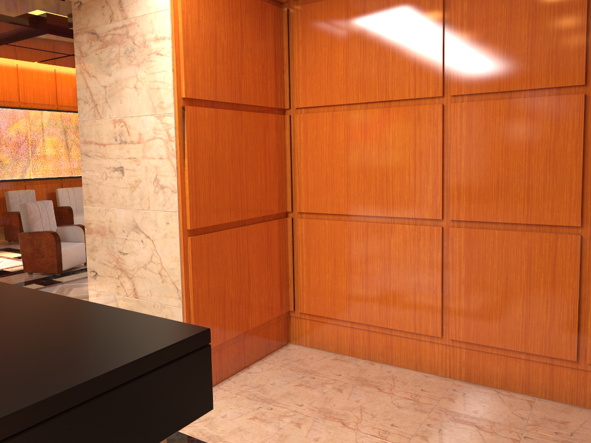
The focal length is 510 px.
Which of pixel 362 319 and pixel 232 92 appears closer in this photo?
pixel 232 92

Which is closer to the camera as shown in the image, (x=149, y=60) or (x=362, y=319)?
(x=149, y=60)

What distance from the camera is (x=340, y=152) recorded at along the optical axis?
147 inches

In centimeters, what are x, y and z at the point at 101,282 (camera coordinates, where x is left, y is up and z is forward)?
(136, -57, 358)

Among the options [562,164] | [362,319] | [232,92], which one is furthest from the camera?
[362,319]

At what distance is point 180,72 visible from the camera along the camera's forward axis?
3.06 m

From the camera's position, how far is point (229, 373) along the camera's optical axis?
3554 millimetres

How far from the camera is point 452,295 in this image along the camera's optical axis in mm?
3368

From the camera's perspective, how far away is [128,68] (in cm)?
324

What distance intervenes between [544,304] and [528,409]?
62 centimetres

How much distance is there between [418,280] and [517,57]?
154 centimetres

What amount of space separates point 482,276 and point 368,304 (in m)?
0.85

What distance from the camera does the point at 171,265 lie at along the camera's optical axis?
3183mm

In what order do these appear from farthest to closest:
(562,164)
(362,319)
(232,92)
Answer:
(362,319)
(232,92)
(562,164)

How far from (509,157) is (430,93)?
644 millimetres

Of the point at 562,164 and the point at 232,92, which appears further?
the point at 232,92

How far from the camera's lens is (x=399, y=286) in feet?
11.7

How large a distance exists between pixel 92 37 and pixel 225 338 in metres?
2.20

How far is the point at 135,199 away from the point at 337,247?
1478 mm

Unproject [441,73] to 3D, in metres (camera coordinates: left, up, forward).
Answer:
(-0.94, 0.82, 3.28)

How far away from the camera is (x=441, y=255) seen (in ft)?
11.1

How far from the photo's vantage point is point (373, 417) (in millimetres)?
2972

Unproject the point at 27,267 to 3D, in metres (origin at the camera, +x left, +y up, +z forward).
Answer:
(3.57, -0.89, 6.80)
